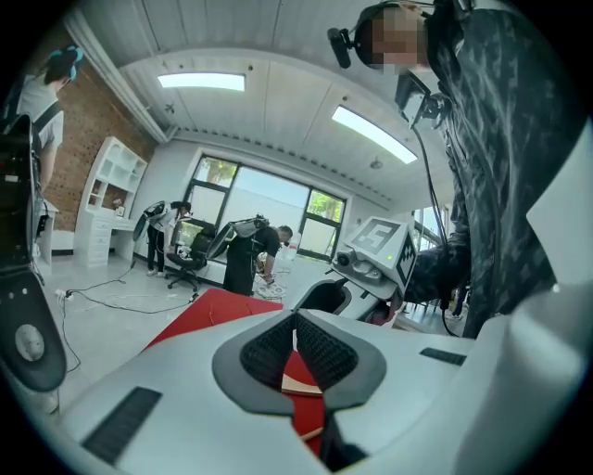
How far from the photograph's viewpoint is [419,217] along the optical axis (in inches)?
170.41

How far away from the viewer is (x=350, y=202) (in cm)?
335.2

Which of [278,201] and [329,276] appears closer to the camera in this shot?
[329,276]

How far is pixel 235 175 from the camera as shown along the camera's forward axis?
294.9 cm

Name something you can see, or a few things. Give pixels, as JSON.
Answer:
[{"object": "hanger", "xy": [295, 385]}]

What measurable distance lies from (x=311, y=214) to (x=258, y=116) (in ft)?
7.736

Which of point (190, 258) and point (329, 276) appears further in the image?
point (190, 258)

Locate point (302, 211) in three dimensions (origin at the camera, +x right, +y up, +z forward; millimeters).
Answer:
(101, 649, 3351)

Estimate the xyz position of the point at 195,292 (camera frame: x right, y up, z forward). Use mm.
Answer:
(-1722, -926, 1962)

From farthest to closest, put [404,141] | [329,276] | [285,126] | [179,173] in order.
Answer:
[179,173]
[285,126]
[404,141]
[329,276]

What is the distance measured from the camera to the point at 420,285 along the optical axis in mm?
185

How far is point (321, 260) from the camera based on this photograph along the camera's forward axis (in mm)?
3540

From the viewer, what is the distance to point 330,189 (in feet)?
10.891

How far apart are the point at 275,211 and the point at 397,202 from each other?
3.292m

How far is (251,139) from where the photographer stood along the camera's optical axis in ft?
8.325

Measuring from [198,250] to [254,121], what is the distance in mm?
2629

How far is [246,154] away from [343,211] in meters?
2.756

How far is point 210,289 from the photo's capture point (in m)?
0.554
